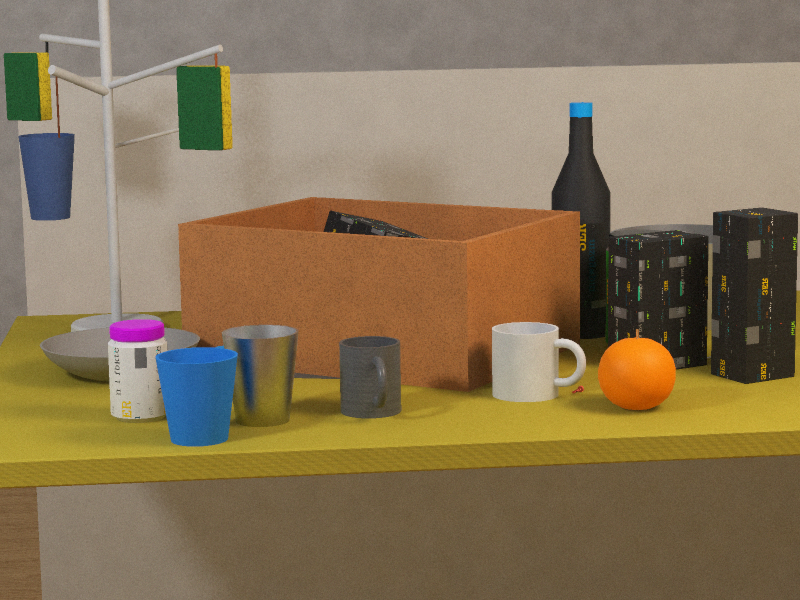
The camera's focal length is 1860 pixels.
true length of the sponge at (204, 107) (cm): 10
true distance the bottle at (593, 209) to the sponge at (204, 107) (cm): 51
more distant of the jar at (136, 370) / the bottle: bottle
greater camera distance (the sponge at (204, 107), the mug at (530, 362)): sponge
